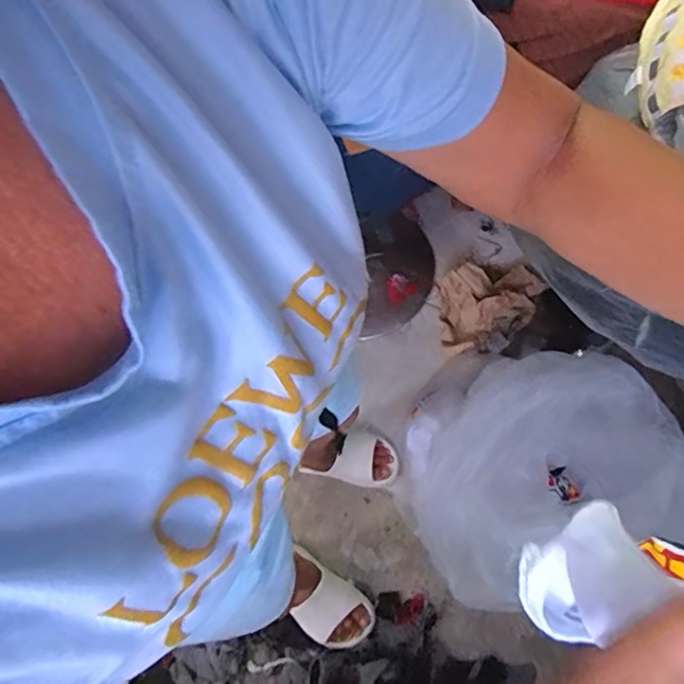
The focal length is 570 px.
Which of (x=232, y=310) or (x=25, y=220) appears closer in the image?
(x=25, y=220)

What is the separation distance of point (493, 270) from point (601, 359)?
0.440 metres

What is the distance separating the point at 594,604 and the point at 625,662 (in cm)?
11.3

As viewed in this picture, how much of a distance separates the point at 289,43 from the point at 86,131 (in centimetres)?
7.8

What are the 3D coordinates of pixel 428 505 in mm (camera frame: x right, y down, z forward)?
(173, 309, 1084)

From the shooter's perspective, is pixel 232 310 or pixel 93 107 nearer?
pixel 93 107

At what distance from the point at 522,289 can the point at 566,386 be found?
0.333 m

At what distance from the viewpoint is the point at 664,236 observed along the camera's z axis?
24.0 centimetres

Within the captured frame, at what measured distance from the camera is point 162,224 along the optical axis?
18.0 centimetres

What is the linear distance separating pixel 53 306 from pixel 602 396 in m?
0.998

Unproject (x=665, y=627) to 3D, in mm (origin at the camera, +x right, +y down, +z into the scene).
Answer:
(140, 123, 231)

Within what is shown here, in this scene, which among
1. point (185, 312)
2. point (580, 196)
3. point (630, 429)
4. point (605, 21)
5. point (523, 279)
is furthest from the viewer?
point (523, 279)

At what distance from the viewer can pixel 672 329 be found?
0.676 metres

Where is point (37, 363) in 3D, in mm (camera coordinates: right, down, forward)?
(-79, 5, 170)

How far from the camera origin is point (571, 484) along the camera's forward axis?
1.109 m

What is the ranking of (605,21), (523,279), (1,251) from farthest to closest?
(523,279)
(605,21)
(1,251)

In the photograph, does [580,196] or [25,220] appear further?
[580,196]

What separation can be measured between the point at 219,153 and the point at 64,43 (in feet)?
0.162

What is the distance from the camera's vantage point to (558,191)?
0.282 metres

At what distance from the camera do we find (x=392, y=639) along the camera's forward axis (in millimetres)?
1119

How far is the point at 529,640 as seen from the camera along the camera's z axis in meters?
1.093

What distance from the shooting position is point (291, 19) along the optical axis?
192 mm

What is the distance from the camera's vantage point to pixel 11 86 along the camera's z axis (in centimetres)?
14.6
